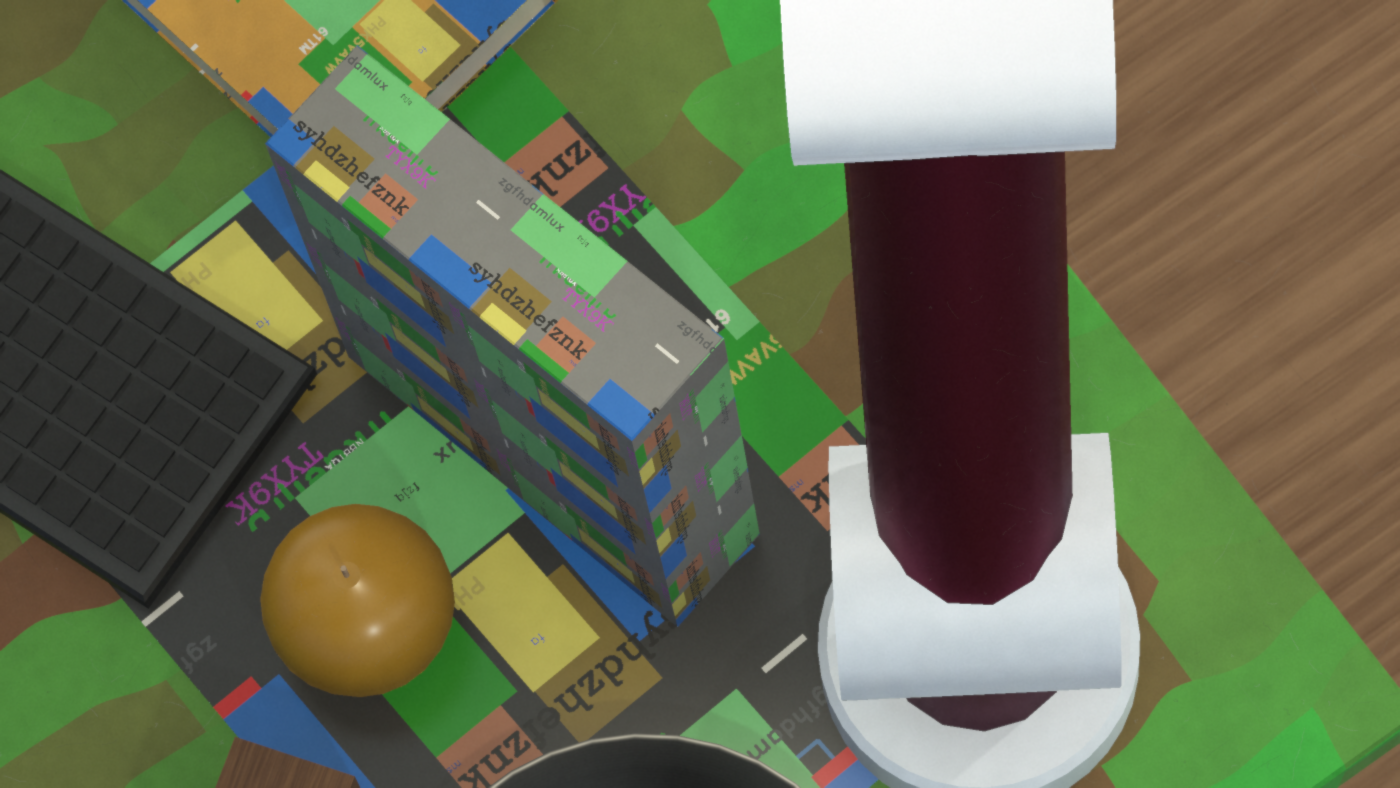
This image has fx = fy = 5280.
Prompt: Please tell me the depth of the box at pixel (520, 335) as seen from the camera.
Response: Approx. 2.1 m

Prompt: In the actual world, the surface at (898, 649) is how far from the box at pixel (520, 335)?
Response: Approx. 0.2 m

Prompt: Estimate depth: the surface at (313, 15).
Response: Approx. 2.4 m

Prompt: What distance separates the surface at (825, 468) from the camera?
Response: Approx. 2.3 m

Prompt: From where this photo was taken, how far away is the surface at (163, 385)?
Response: Approx. 2.4 m

Prompt: What's the depth of the surface at (223, 548) in this frame?
Response: Approx. 2.3 m

Prompt: Camera-to-surface at (898, 649) range?
Response: Approx. 2.1 m

Prompt: How far off is the surface at (223, 548) from the surface at (825, 468)?
Response: Approx. 0.3 m

